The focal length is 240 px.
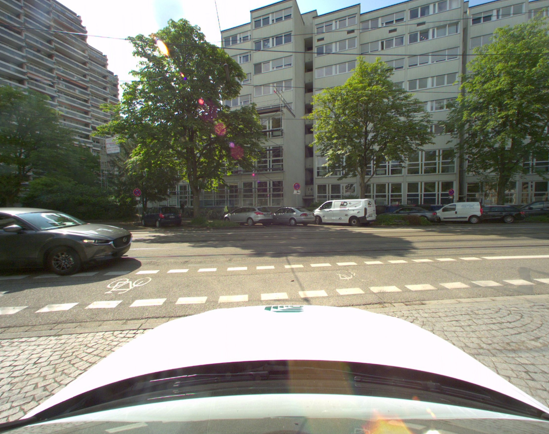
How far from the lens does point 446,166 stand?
31.1 meters

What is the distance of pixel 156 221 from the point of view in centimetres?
1676

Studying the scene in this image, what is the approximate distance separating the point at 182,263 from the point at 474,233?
44.3 feet

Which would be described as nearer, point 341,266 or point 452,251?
point 341,266

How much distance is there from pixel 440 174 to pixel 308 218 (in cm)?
2042

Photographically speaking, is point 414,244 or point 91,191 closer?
point 414,244

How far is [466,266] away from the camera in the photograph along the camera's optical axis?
224 inches

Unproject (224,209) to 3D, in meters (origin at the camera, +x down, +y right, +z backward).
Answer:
(-0.79, -5.02, -24.32)

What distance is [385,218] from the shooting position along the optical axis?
58.8ft

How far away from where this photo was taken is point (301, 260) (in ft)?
21.6

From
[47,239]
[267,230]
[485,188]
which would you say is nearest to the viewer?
[47,239]

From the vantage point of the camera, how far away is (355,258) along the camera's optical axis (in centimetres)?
674

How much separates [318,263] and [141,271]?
439 centimetres

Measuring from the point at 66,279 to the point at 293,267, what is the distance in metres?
5.12

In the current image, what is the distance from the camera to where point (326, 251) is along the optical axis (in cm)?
779

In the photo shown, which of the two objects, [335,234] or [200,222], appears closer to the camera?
[335,234]

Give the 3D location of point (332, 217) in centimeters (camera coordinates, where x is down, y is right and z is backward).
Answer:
(6, 442, -1793)

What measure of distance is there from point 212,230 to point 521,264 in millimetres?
14168

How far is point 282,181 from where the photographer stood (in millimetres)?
25798

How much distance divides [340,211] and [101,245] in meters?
14.5

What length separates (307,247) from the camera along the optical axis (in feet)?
27.5

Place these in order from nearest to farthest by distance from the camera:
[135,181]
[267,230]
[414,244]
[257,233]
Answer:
[414,244], [257,233], [267,230], [135,181]

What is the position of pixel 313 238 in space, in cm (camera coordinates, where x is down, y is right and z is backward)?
(95, 176, -1067)
